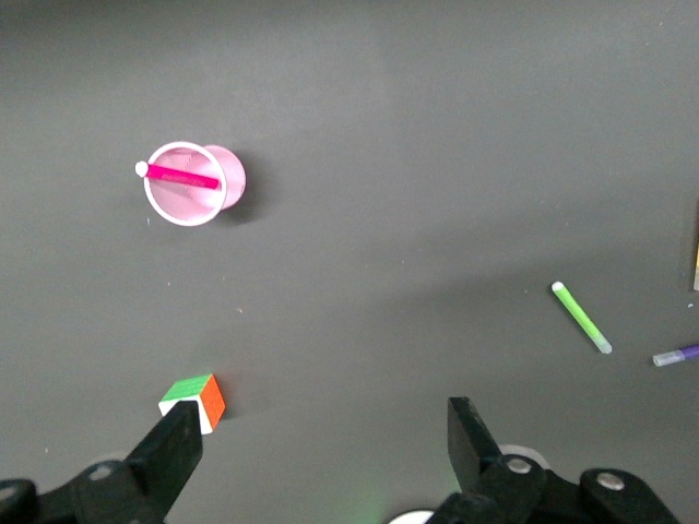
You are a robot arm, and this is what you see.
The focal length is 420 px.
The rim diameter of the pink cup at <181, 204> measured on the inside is 8.2 cm.
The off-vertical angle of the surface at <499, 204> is 90°.
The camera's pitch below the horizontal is 74°.
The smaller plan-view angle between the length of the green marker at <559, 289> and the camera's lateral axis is 48°.
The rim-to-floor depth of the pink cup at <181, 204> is 9.4 cm.
